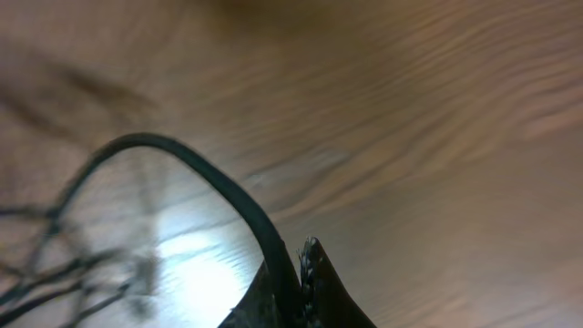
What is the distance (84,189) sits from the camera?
206mm

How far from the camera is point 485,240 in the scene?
316mm

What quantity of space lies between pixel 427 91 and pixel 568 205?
24.2 centimetres

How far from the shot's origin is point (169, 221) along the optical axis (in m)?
0.23

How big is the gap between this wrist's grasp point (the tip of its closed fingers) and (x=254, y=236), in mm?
157

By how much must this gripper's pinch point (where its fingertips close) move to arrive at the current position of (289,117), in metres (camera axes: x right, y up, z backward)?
(0.001, 0.070, -0.136)

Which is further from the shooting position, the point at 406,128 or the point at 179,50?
the point at 406,128

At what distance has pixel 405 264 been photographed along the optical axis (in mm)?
296

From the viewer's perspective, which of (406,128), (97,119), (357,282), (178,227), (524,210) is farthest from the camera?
(524,210)

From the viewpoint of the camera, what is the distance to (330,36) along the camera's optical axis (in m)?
0.22

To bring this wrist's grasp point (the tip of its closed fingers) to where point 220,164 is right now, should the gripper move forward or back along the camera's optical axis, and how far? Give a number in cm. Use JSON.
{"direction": "forward", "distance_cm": 13.1}

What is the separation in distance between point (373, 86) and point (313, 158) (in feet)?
0.25

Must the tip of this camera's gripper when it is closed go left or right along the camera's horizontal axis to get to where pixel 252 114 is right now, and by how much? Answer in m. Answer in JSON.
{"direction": "left", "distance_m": 0.027}

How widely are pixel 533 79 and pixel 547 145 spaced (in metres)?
0.07

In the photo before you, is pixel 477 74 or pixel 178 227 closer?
pixel 178 227

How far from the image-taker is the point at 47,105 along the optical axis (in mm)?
189

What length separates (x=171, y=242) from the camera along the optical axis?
0.757 feet

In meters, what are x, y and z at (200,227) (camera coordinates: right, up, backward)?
(-0.070, -0.051, -0.234)

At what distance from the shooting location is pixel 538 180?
1.033 feet

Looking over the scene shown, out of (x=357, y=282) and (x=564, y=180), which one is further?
(x=564, y=180)

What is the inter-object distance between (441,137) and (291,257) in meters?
0.24

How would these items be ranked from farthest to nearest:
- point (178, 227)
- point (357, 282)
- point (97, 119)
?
point (357, 282), point (178, 227), point (97, 119)

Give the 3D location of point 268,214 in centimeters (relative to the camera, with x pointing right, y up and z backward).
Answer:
(-1.7, -4.3, -24.6)

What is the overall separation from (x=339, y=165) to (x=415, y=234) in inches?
4.48

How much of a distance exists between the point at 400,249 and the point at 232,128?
0.20m

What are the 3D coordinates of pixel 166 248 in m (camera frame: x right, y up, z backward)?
(-0.096, -0.067, -0.231)

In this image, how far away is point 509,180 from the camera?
30.5cm
